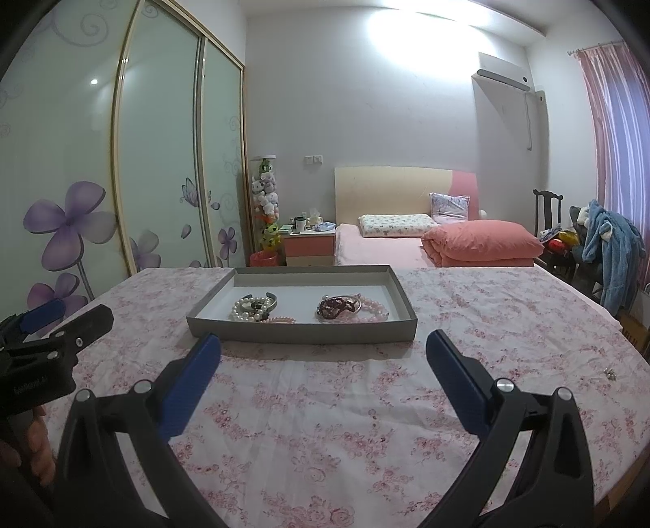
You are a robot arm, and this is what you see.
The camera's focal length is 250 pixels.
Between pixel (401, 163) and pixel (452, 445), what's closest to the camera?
Pixel (452, 445)
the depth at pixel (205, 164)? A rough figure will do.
1.6 m
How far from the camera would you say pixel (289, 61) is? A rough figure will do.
1.9 m
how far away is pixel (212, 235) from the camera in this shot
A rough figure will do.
1.7 m
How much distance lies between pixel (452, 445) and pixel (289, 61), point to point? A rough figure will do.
2.9 m
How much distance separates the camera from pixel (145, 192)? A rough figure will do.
1.0 m
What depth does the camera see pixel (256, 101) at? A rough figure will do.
2.1 m
